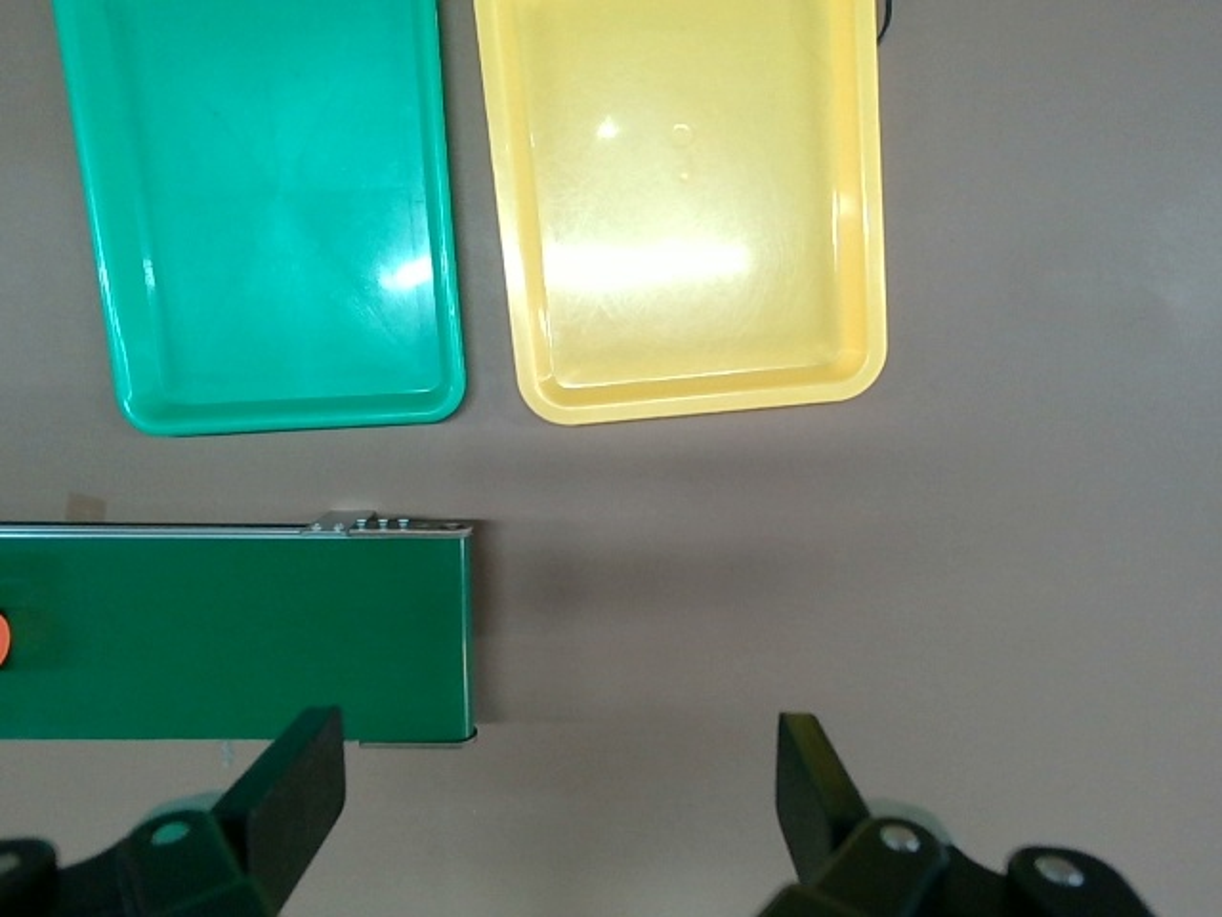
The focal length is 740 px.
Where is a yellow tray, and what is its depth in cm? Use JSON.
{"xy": [678, 199], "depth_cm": 53.2}
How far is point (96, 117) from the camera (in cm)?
50.8
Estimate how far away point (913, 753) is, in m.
0.602
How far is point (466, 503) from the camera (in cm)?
56.7
